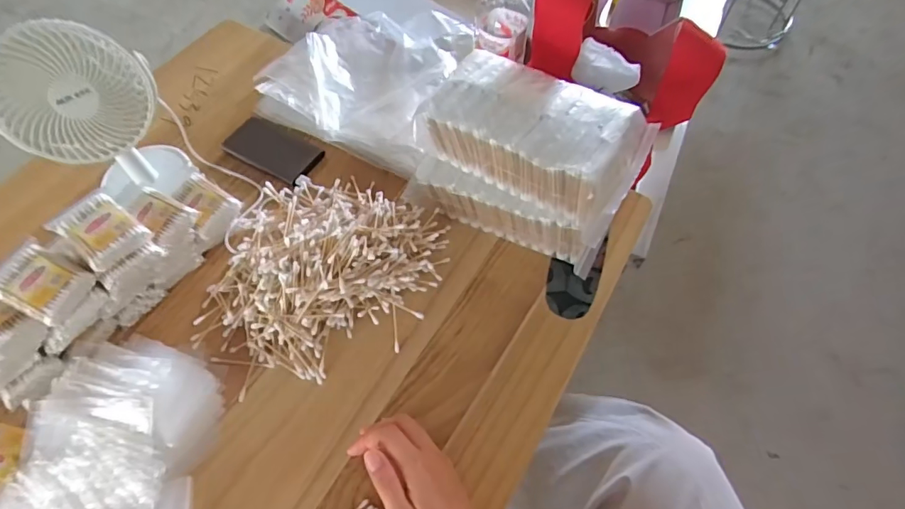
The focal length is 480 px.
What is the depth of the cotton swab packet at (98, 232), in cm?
48.1
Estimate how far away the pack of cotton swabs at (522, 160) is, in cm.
56.0
